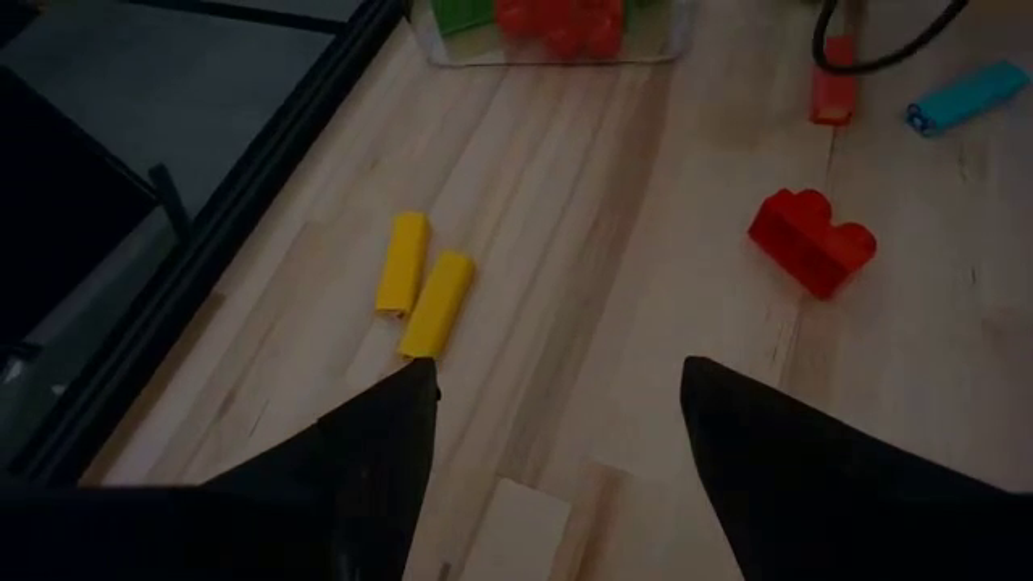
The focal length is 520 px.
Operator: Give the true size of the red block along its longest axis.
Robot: ~6 cm
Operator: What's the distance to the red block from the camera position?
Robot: ~30 cm
